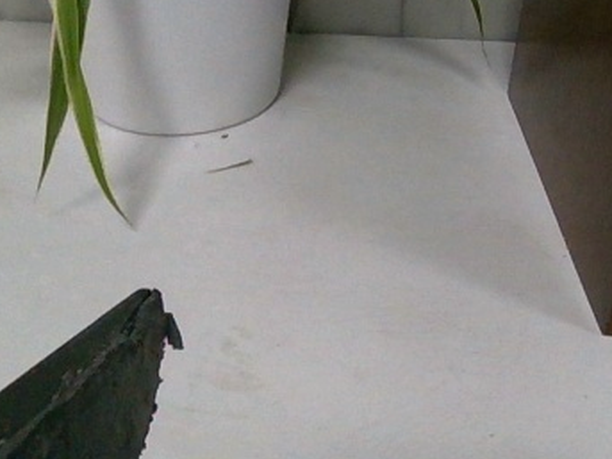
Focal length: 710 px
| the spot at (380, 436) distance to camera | 28.7cm. |
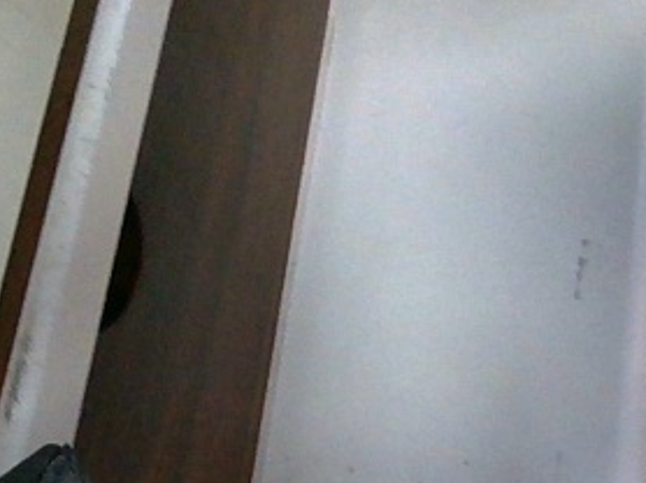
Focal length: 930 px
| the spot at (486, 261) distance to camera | 30.8cm. |
